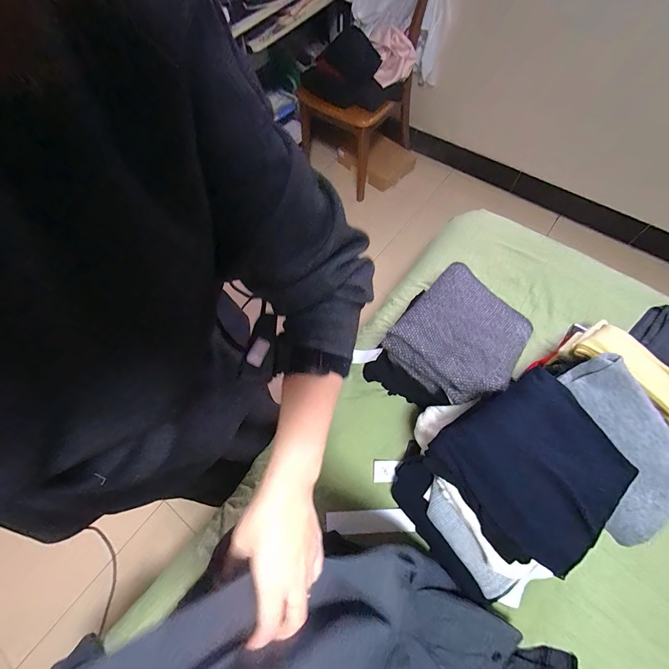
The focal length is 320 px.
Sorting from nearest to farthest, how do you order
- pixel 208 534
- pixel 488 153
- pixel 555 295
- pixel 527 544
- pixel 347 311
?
1. pixel 347 311
2. pixel 527 544
3. pixel 208 534
4. pixel 555 295
5. pixel 488 153

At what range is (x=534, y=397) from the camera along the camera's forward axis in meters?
0.540

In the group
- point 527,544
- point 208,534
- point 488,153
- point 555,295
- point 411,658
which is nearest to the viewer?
point 527,544

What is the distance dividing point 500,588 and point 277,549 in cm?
50.2

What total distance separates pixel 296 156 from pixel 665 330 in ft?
3.581

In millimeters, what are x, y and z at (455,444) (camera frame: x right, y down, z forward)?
(192, 176, 518)

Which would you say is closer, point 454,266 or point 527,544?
point 527,544

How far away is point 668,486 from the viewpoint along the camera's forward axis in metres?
0.532

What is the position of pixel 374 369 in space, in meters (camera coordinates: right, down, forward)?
(0.101, 0.089, 0.817)

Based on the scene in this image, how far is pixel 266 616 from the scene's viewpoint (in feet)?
0.892

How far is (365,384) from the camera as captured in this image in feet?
2.724

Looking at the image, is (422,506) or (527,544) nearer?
(527,544)

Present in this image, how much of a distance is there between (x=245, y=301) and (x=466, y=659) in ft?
2.445

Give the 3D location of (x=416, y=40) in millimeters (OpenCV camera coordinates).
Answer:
(319, -1145, 1265)

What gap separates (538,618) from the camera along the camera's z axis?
626mm

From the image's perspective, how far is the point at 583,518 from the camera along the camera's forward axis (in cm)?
46.4

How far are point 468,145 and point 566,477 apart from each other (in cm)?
156.1

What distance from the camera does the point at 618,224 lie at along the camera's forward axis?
1.377 metres

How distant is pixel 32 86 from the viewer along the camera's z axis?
184 millimetres

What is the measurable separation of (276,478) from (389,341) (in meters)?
0.437

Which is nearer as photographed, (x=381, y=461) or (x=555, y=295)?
(x=381, y=461)

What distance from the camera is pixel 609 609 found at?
2.079 feet

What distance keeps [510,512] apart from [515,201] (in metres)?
1.506
